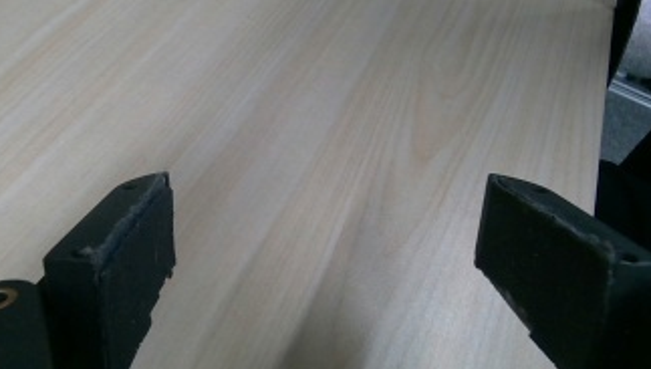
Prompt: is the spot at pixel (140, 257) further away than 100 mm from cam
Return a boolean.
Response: false

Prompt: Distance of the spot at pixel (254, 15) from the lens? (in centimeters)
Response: About 19.7 cm from the camera.

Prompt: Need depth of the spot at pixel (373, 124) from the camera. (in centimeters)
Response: Close to 18.0 cm.

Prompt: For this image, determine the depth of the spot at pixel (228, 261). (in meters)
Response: It's 0.139 m away.

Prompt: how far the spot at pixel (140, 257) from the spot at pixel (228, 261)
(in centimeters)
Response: Straight line: 6.3 cm.

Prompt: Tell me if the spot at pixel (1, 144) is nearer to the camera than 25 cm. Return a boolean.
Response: true

